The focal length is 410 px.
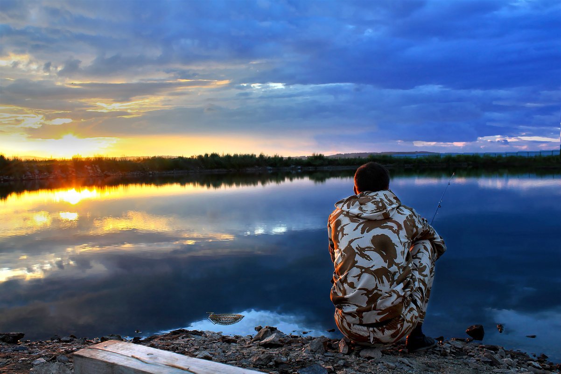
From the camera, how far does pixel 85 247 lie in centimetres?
676

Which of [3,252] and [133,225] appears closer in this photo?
[3,252]

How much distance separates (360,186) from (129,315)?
2.48m

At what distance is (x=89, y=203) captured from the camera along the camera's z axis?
12961 millimetres

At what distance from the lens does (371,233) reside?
2461 millimetres

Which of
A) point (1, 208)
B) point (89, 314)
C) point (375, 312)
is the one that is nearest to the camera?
point (375, 312)

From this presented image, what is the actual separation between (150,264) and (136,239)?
75.9 inches

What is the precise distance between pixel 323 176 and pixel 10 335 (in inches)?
912

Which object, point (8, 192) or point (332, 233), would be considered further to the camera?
point (8, 192)

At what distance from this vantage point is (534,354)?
292 centimetres

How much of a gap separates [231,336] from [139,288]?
1.78 metres

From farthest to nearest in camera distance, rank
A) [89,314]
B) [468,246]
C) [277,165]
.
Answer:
[277,165] → [468,246] → [89,314]

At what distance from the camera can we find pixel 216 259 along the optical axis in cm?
564

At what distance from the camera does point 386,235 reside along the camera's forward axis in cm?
244

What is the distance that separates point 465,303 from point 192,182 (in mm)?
18786

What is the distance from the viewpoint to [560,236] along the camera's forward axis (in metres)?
6.98

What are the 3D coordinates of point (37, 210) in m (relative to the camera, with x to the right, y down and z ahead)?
(-6.72, 0.66, 11.45)

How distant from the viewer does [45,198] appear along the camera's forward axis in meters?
14.9

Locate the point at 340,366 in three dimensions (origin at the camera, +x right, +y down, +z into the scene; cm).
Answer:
(36, 106, 246)

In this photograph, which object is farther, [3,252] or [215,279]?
[3,252]

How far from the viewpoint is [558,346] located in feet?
10.0

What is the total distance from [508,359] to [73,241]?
6804 mm

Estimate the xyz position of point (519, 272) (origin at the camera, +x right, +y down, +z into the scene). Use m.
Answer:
(2.85, 1.02, 4.94)
